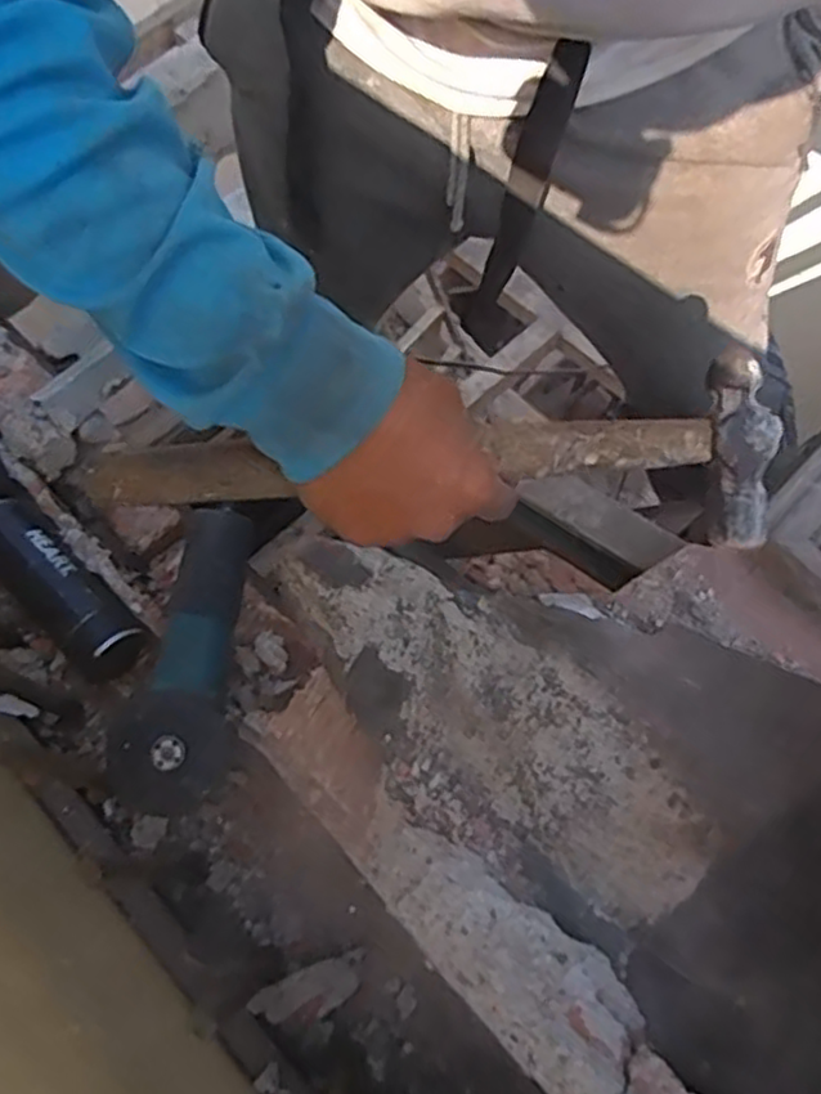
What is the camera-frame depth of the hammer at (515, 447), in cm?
40.8
